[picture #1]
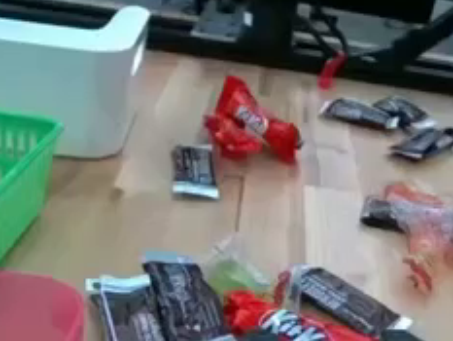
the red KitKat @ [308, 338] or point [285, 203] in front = The red KitKat @ [308, 338].
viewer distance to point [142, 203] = 41.3 centimetres.
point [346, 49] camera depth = 73.0 centimetres.
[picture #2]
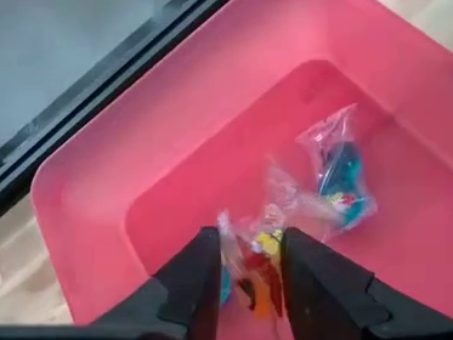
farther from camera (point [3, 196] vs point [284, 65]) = Point [3, 196].
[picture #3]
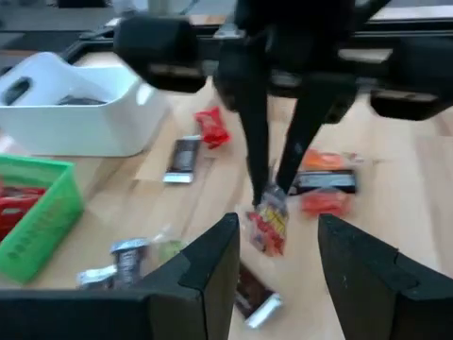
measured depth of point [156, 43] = 16.1 centimetres.
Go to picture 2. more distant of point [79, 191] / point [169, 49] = Point [169, 49].
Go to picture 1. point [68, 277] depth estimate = 33.6 centimetres.
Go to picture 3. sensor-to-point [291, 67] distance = 16.0 centimetres.
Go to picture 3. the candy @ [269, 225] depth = 14.9 centimetres.
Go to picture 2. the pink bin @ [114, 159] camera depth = 22.7 centimetres.
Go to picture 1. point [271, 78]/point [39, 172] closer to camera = Point [39, 172].
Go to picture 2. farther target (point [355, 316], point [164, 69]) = Point [164, 69].
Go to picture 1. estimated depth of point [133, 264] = 35.2 centimetres.
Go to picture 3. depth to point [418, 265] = 6.4 centimetres.
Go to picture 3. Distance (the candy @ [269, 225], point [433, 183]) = 23.1 centimetres.
